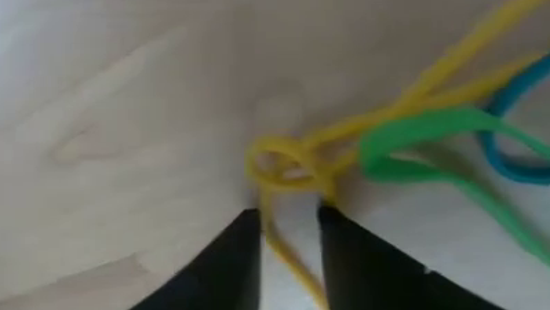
> The surface at (509, 116) closer than the surface at (6, 138)? Answer yes or no.
Yes
> Calculate the distance from the surface at (266, 280) to the surface at (29, 244). Tell me briefly.
About 7.0 cm.
> Along the viewing direction, how far away is the surface at (536, 2)? Tell me briefly.
Approximately 7.3 cm.
> Could you check which is nearer to the camera, the surface at (280, 167) or the surface at (266, 280)? Answer in a sentence.
The surface at (280, 167) is in front.
> Can you tell if the surface at (29, 244) is more than 7 cm away from the camera? Answer yes or no.
Yes
> is the surface at (310, 3) closer than 4.6 cm to the camera
Answer yes or no.
No
> What's the length of the vector from the surface at (509, 116) to the surface at (280, 167)? Tell me briefly.
4.4 cm
> Work out how far the surface at (310, 3) is from the surface at (536, 2). Tell me briefly.
About 3.5 cm.
